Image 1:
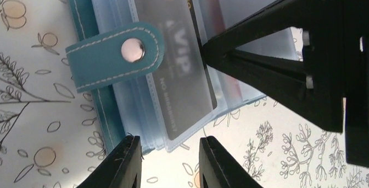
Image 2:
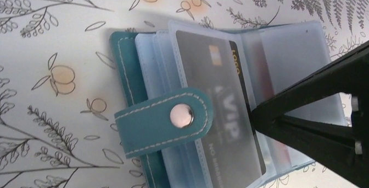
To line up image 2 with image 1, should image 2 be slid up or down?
up
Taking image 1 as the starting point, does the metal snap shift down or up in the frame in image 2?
down
